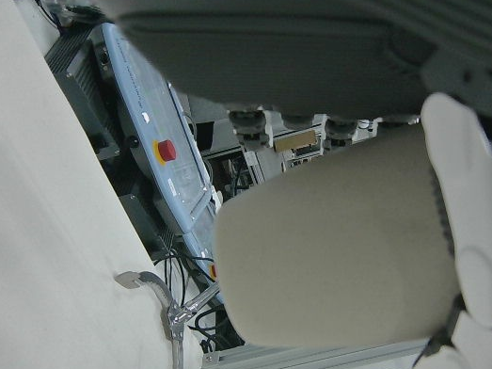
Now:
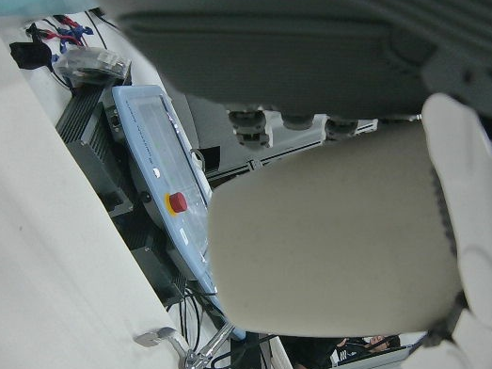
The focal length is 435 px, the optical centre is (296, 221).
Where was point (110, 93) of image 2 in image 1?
[100, 30]
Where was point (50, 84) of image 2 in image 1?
[37, 18]
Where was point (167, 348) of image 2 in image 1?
[150, 295]
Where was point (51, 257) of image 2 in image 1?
[27, 174]
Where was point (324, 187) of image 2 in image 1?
moved
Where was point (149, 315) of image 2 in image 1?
[131, 258]
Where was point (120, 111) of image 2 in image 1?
[110, 51]
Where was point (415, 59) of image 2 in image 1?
on the gripper
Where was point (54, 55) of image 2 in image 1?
out of view
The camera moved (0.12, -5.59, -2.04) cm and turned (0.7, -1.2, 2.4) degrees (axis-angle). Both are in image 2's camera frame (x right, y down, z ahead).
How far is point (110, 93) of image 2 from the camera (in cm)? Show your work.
In image 1: (100, 30)
Lens distortion: small
Without the rotation = (100, 30) rotated by (-0.7, 1.2, -2.4) degrees = (104, 46)
Parallax in y = 46 - 93 = -47 px
Pixels from centre = 46 - 221 = -175 px
Depth = (focal length · move down - pixels from centre · move ahead) / parallax = (435 · (-5.59) - (-175) · (-2.04)) / (-47) = (-2431.65 - 357) / (-47) = -2788.65 / (-47) = 59.3 cm
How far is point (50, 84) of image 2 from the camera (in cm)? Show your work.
In image 1: (37, 18)
Lens distortion: small
Without the rotation = (37, 18) rotated by (-0.7, 1.2, -2.4) degrees = (43, 37)
Parallax in y = 37 - 84 = -47 px
Pixels from centre = 37 - 221 = -184 px
Depth = (focal length · move down - pixels from centre · move ahead) / parallax = (435 · (-5.59) - (-184) · (-2.04)) / (-47) = (-2431.65 - 375.36) / (-47) = -2807.01 / (-47) = 59.7 cm
